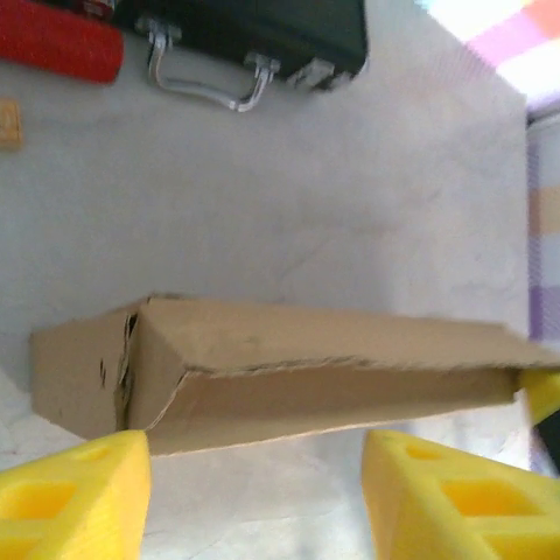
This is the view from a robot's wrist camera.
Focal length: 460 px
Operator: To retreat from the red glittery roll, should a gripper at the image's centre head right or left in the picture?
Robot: right
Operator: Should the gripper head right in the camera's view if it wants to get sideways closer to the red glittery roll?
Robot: no
